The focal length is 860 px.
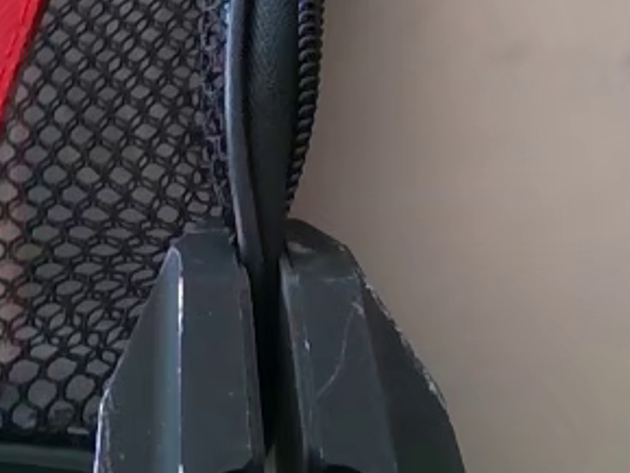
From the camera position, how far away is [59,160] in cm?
12.8

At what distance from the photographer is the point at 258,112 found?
0.118 m

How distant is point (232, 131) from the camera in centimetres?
11.7

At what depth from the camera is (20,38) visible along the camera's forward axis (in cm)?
13.4

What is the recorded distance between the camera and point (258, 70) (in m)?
0.120

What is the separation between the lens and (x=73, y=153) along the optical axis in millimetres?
128

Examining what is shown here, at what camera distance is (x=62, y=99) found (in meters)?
0.131

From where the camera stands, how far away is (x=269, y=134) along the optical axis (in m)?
0.117

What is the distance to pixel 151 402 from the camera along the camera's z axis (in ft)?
0.293

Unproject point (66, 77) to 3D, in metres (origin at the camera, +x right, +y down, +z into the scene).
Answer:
(-0.040, -0.025, 0.132)
